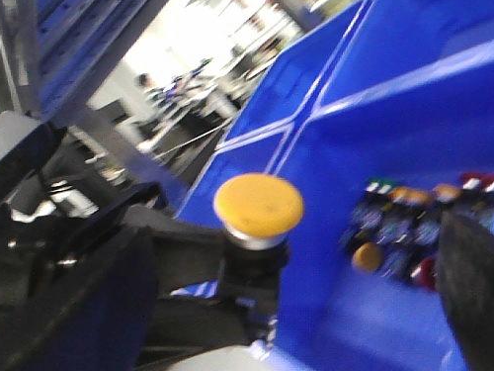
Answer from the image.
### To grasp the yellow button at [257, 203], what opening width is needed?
Approximately 3.7 centimetres.

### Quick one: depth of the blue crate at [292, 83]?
Estimated at 122.8 centimetres.

